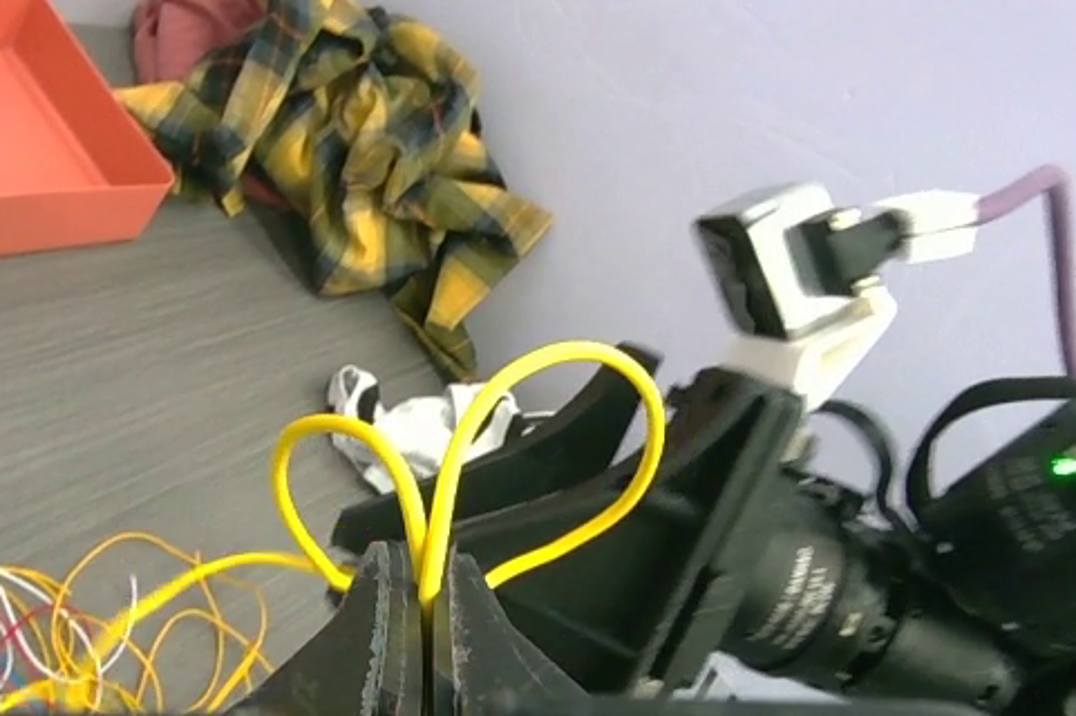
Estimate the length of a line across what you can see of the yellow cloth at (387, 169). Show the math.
Real size ≈ 28.8 cm
Edge pixels: (223, 50), (516, 263)
Apparent size = √((516 - 223)² + (263 - 50)²) = 362 px
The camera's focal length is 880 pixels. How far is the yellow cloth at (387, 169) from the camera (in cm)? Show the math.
Depth = focal length · real size / apparent size = 880 · 28.8 / 362 = 70.0 cm
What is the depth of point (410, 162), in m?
0.672
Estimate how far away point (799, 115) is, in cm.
63.8
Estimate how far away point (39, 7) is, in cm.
63.8
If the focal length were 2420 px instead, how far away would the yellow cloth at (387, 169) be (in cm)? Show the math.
Depth = focal length · real size / apparent size = 2420 · 28.8 / 362 = 192.5 cm
